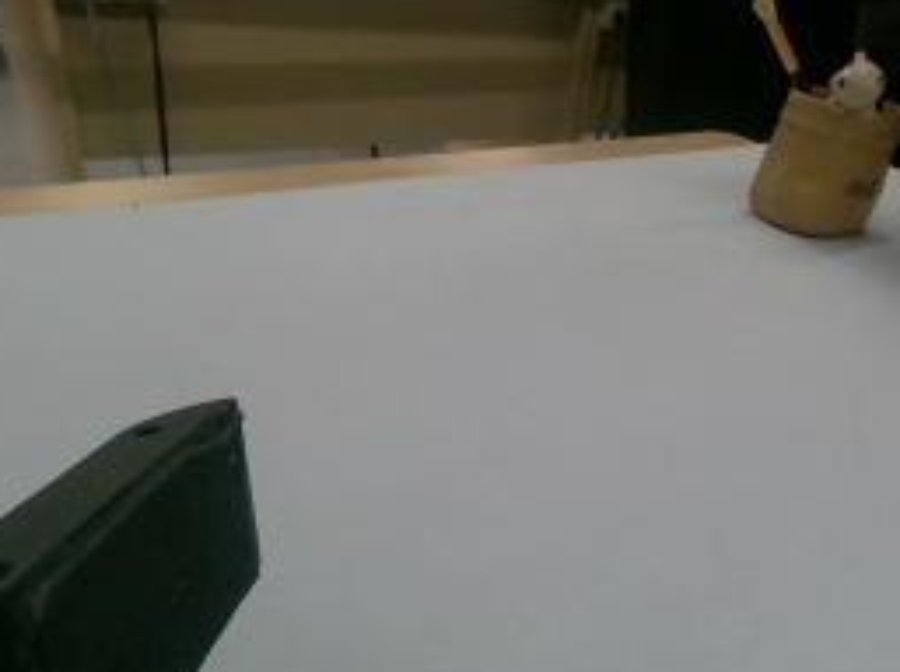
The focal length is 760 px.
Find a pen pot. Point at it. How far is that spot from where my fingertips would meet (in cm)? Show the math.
Where the fingertips would meet: at (618, 460), depth ≈ 11.2 cm
Pen pot: at (824, 162), depth ≈ 45.1 cm
Ahead = object depth − fingertip depth = 45.1 − 11.2 = 33.9 cm
Right of the fingertips ≈ 15.6 cm
Down from the fingertips ≈ -15.7 cm
Straight-line distance = √(ahead² + right² + down²) = √(33.9² + 15.6² + (-15.7)²) = 40.5 cm
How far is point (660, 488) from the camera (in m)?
0.24
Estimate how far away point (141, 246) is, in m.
0.33
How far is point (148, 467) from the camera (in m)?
0.07
